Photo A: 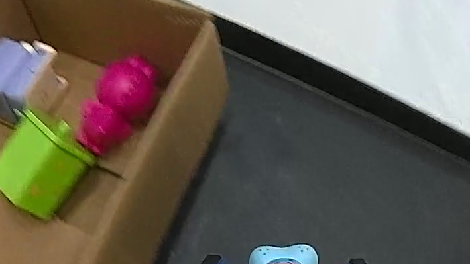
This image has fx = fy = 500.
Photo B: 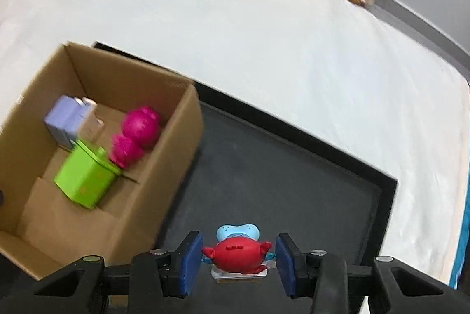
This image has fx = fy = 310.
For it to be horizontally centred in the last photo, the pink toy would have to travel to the right.
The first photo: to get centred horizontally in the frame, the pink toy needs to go right.
